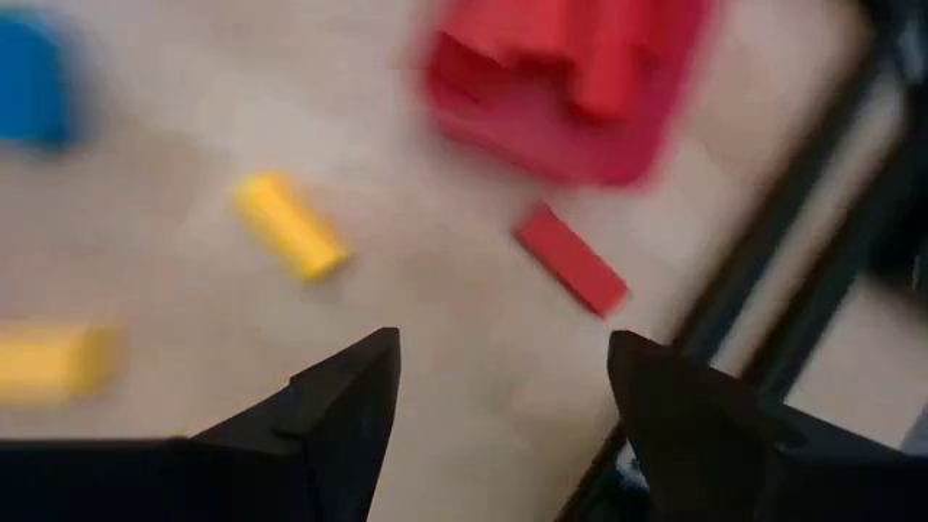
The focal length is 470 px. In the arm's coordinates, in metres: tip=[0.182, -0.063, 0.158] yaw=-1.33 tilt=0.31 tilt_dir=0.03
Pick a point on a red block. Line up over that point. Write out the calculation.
Red block: pixel (545, 237)
Where the gripper would land: (463, 278)
Offset right in the picture ≈ 0.048 m
Offset up in the picture ≈ 0.025 m
Picture right, in the arm's axes = (cos(yaw), sin(yaw)) = (cos(-1.33), sin(-1.33)) = (0.238, -0.971)
Picture up, in the arm's axes = (-sin(yaw), cos(yaw)) = (0.971, 0.238)
Move = offset right × picture right + offset up × picture up = 0.048 × (0.238, -0.971) + 0.025 × (0.971, 0.238) = (0.036, -0.041) m
Target = tip + move = (0.182, -0.063) + (0.036, -0.041) = (0.218, -0.104) m
Distance to move = √(0.036² + (-0.041)²) = 0.055 m
Lined up to begin with (within 0.02 m)? 0.055 ≥ 0.02, so no
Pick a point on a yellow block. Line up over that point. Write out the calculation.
Yellow block: pixel (300, 237)
Where the gripper would land: (463, 278)
Offset right in the picture ≈ -0.088 m
Offset up in the picture ≈ 0.025 m
Picture right, in the arm's axes = (cos(yaw), sin(yaw)) = (cos(-1.33), sin(-1.33)) = (0.238, -0.971)
Picture up, in the arm's axes = (-sin(yaw), cos(yaw)) = (0.971, 0.238)
Move = offset right × picture right + offset up × picture up = -0.088 × (0.238, -0.971) + 0.025 × (0.971, 0.238) = (0.003, 0.091) m
Target = tip + move = (0.182, -0.063) + (0.003, 0.091) = (0.185, 0.028) m
Distance to move = √(0.003² + 0.091²) = 0.091 m
Lined up to begin with (within 0.02 m)? 0.091 ≥ 0.02, so no
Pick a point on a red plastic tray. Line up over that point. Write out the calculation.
Red plastic tray: pixel (574, 151)
Where the gripper would land: (463, 278)
Offset right in the picture ≈ 0.061 m
Offset up in the picture ≈ 0.074 m
Picture right, in the arm's axes = (cos(yaw), sin(yaw)) = (cos(-1.33), sin(-1.33)) = (0.238, -0.971)
Picture up, in the arm's axes = (-sin(yaw), cos(yaw)) = (0.971, 0.238)
Move = offset right × picture right + offset up × picture up = 0.061 × (0.238, -0.971) + 0.074 × (0.971, 0.238) = (0.086, -0.042) m
Target = tip + move = (0.182, -0.063) + (0.086, -0.042) = (0.268, -0.105) m
Distance to move = √(0.086² + (-0.042)²) = 0.096 m
Lined up to begin with (within 0.02 m)? 0.096 ≥ 0.02, so no
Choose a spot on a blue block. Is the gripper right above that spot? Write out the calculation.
Blue block: pixel (36, 110)
Where the gripper would land: (463, 278)
Offset right in the picture ≈ -0.213 m
Offset up in the picture ≈ 0.086 m
Picture right, in the arm's axes = (cos(yaw), sin(yaw)) = (cos(-1.33), sin(-1.33)) = (0.238, -0.971)
Picture up, in the arm's axes = (-sin(yaw), cos(yaw)) = (0.971, 0.238)
Move = offset right × picture right + offset up × picture up = -0.213 × (0.238, -0.971) + 0.086 × (0.971, 0.238) = (0.033, 0.227) m
Target = tip + move = (0.182, -0.063) + (0.033, 0.227) = (0.215, 0.164) m
Distance to move = √(0.033² + 0.227²) = 0.229 m
Lined up (within 0.02 m)? 0.229 ≥ 0.02, so no
